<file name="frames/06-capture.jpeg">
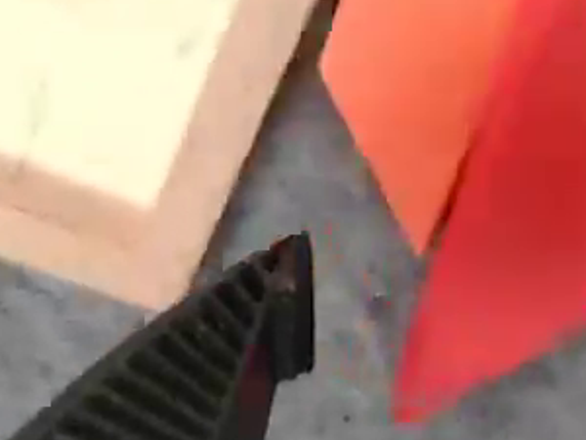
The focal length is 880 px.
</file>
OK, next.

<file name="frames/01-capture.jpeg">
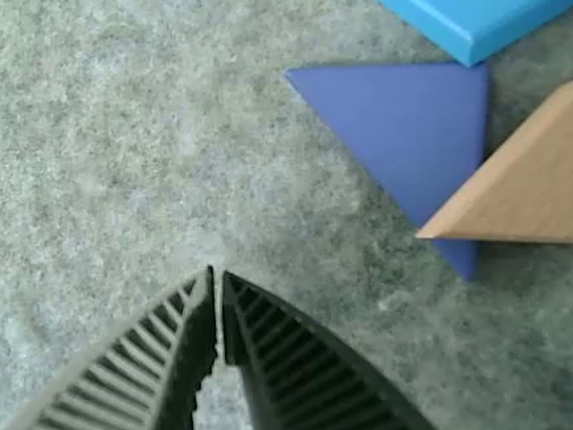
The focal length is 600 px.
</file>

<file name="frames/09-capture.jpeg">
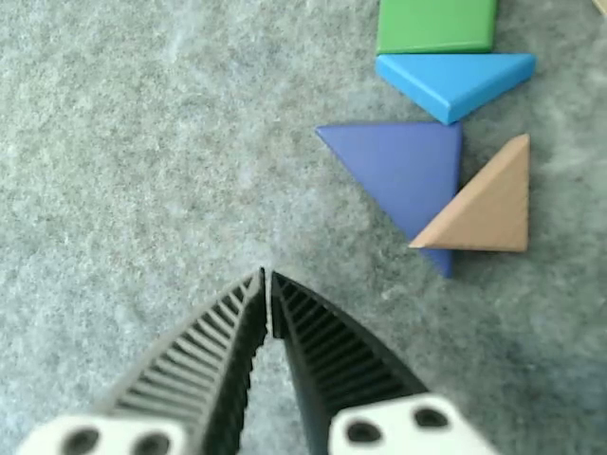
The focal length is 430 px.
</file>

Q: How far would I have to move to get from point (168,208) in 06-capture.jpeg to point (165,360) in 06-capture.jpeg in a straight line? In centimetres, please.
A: Best guess: 3.6 centimetres.
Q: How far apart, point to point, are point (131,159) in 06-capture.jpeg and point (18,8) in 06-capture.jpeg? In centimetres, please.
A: The distance is about 2.7 centimetres.
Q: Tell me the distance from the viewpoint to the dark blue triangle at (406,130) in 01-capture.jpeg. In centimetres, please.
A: About 12.8 centimetres.
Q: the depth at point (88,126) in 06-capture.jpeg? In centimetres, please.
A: Looks like 13.2 centimetres.
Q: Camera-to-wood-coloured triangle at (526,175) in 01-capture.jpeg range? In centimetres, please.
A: Estimated at 11.7 centimetres.
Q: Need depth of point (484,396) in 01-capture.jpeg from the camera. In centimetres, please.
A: It's 12.8 centimetres away.
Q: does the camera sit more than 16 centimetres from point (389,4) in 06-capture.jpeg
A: no
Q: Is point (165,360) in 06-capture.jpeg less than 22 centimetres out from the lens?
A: yes
